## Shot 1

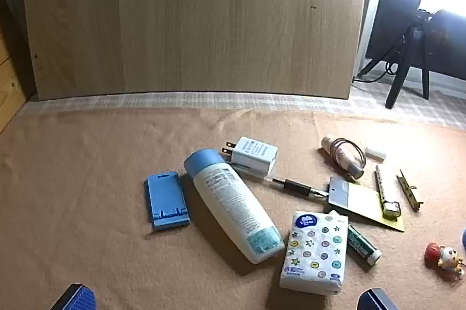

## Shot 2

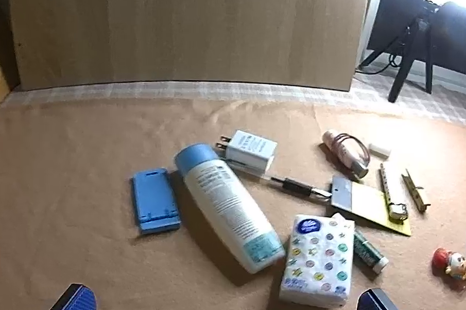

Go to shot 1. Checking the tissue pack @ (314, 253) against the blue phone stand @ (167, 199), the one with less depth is the tissue pack.
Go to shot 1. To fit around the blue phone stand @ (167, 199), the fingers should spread 44 mm.
